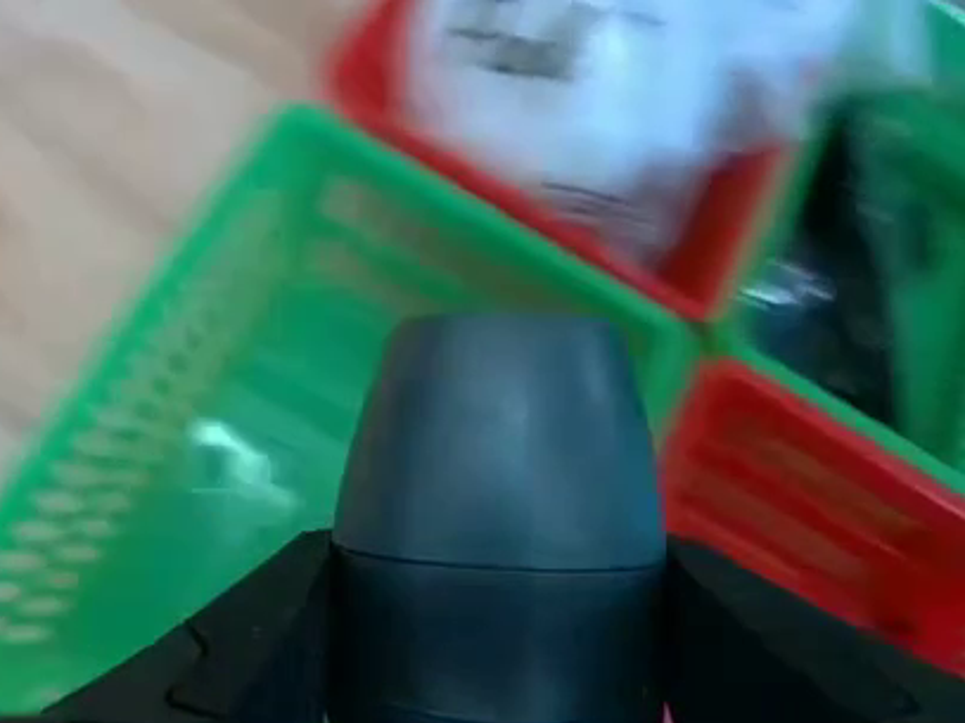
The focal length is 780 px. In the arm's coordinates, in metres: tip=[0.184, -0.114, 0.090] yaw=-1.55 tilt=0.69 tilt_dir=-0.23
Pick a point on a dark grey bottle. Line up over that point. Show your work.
Dark grey bottle: at (489, 546)
Spot straight below the gripper: (493, 563)
Error right in the image: about -0.007 m
Error up in the image: about -0.002 m
Image right, in the arm's axes = (cos(yaw), sin(yaw)) = (cos(-1.55), sin(-1.55)) = (0.021, -1.000)
Image up, in the arm's axes = (-sin(yaw), cos(yaw)) = (1.000, 0.021)
Move = error right * image right + error up * image up = -0.007 * (0.021, -1.000) + (-0.002) * (1.000, 0.021) = (-0.002, 0.007) m
New position = tip + move = (0.184, -0.114) + (-0.002, 0.007) = (0.182, -0.107) m
Length of the move = sqrt((-0.002)^2 + 0.007^2) = 0.007 m
Lined up before moving (within 0.02 m)? 0.007 < 0.02, so yes
